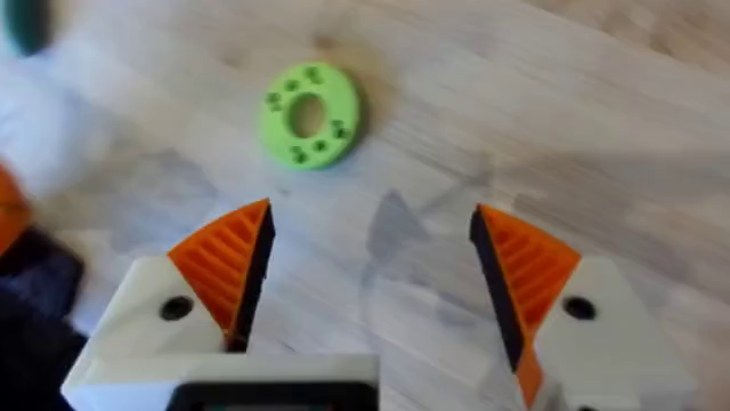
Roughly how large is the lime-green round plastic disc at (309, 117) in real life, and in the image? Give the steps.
Physical size ≈ 8.5 cm
Edge pixels: (309, 63), (309, 168)
Size in the image = 168 - 63 = 105 px
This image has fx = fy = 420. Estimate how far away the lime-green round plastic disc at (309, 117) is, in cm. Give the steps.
Distance = focal length × physical size / size in the image = 420 × 8.5 / 105 = 34.0 cm
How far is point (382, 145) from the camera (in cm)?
34.4
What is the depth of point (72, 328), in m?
0.453
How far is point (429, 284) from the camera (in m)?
0.339
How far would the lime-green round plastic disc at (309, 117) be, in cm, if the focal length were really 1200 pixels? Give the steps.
Distance = focal length × physical size / size in the image = 1200 × 8.5 / 105 = 97.1 cm
